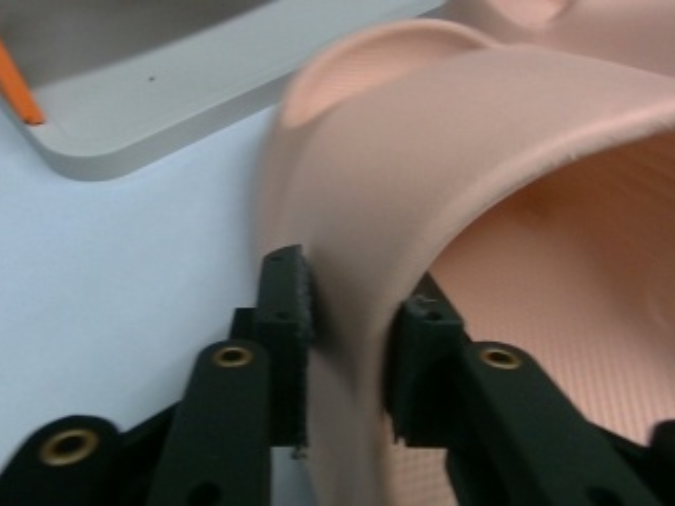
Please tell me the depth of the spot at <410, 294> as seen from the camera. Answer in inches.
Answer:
Somewhere near 3.1 in.
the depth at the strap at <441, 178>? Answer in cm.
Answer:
Depth: 7.9 cm.
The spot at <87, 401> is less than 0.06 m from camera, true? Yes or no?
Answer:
No
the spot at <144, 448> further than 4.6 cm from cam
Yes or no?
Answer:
Yes
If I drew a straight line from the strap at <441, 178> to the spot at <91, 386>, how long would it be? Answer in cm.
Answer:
approx 10.5 cm
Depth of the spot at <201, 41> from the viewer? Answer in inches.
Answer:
It's about 8.4 in away.
